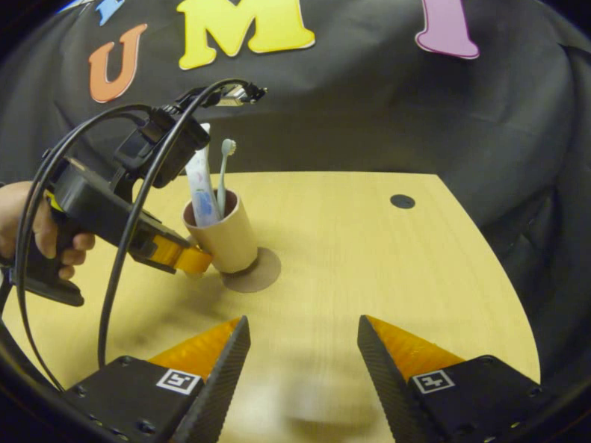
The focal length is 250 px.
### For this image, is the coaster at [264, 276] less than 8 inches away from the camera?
Nope

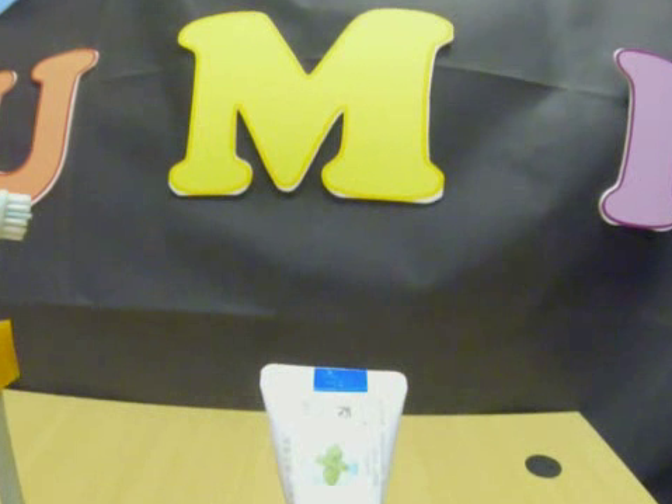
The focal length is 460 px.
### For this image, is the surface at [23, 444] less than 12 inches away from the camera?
Nope

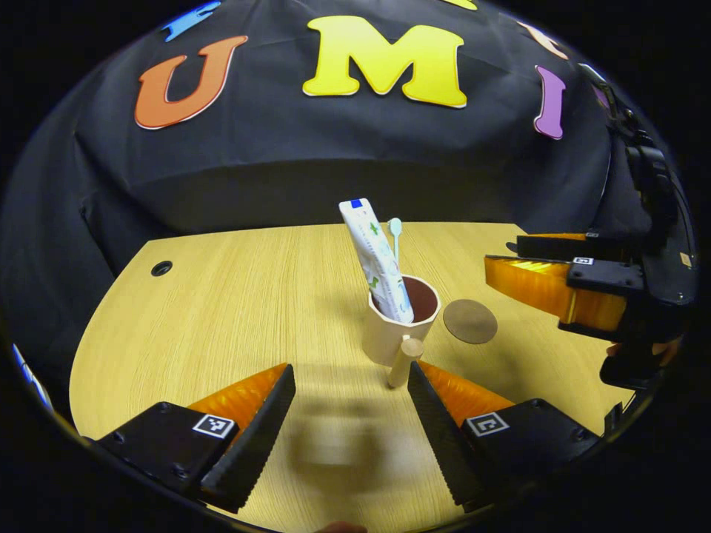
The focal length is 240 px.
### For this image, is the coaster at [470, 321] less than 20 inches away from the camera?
Yep

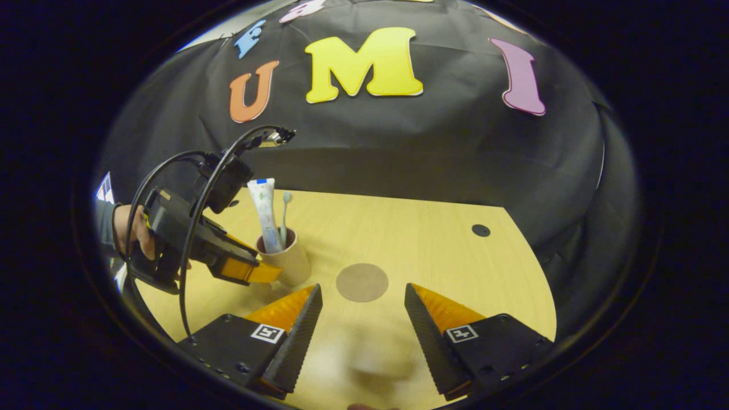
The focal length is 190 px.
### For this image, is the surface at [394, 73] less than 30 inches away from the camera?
Yep

